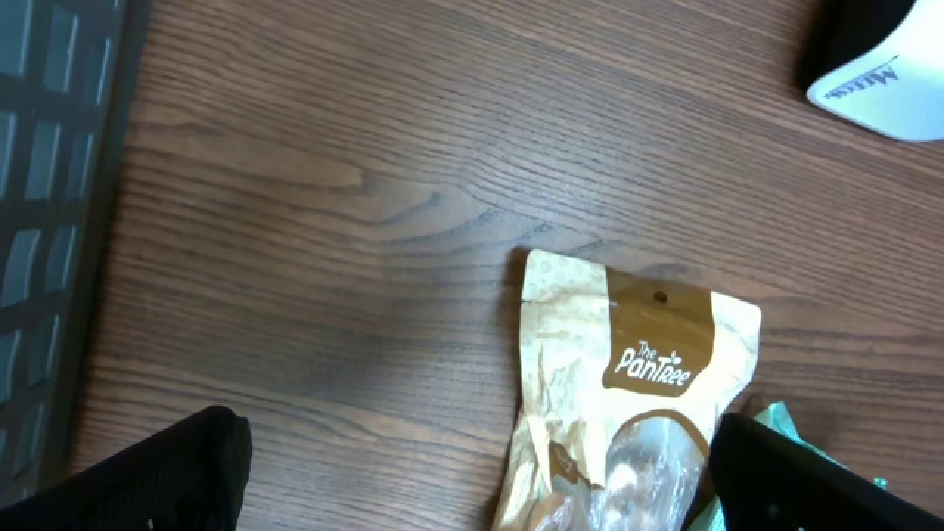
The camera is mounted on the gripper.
Question: which way to slide the tan Pantree pouch at (640,344) so it lines up with the gripper, left or right in the photo?
Answer: left

Question: In which horizontal direction in the image should the gripper be moved to increase its clearance from the grey basket at (70,39)?
Answer: right

Question: If the gripper moves 20 cm forward, will its fingertips undershoot the tan Pantree pouch at (640,344)? Yes or no?
Answer: No.

Question: Would the fingertips undershoot the grey basket at (70,39) if the gripper advanced 7 cm? Yes or no?
Answer: Yes.

Question: Looking at the frame, which way is the tan Pantree pouch at (640,344) from the grey basket at (70,39), up or down?
Answer: down

